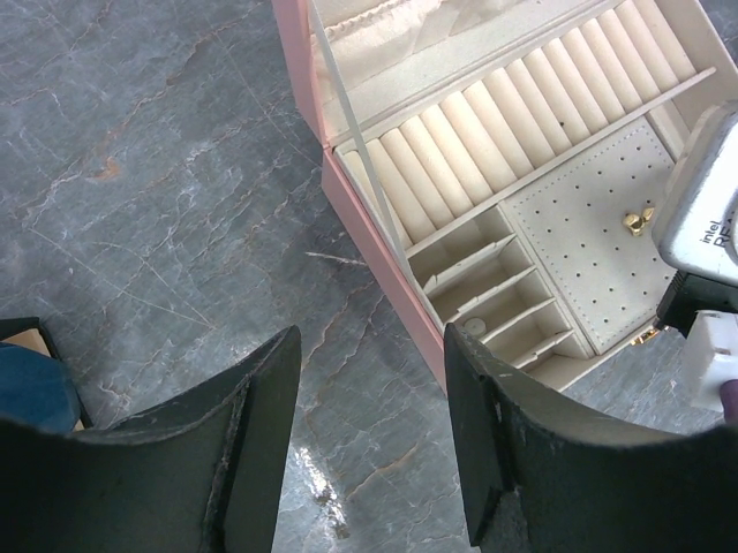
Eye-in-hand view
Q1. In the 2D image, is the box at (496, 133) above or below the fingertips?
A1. Above.

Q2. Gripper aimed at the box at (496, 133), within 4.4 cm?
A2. Nope.

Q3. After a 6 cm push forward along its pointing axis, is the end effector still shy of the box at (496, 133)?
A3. Yep.

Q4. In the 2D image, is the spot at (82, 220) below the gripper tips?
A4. Nope.

